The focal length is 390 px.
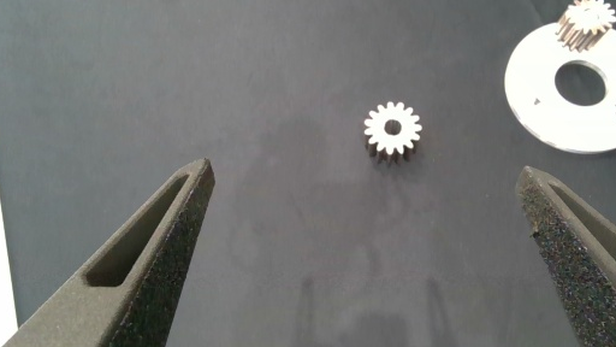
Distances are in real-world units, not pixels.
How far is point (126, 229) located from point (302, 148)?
29.4cm

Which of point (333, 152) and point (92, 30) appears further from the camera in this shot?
point (92, 30)

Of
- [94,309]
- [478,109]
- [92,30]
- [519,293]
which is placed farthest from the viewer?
[92,30]

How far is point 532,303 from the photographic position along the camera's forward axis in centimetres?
31.1

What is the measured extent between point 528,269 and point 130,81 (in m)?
0.433

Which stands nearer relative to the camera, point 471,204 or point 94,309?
point 94,309

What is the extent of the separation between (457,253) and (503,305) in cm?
5.6

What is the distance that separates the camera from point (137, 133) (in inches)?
16.09

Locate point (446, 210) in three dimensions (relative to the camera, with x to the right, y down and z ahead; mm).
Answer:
(126, 33, 345)

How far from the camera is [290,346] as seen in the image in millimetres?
326

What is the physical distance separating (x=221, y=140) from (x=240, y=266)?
0.415 ft

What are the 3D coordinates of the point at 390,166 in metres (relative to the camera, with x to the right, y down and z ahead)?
(0.078, -0.006, 0.364)

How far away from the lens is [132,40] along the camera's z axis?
44.8 centimetres

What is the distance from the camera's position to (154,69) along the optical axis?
0.432 m

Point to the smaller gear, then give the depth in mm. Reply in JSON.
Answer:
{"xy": [391, 127], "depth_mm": 363}

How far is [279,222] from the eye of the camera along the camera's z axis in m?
0.362

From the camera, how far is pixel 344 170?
36.9cm

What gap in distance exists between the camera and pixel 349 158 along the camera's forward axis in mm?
372
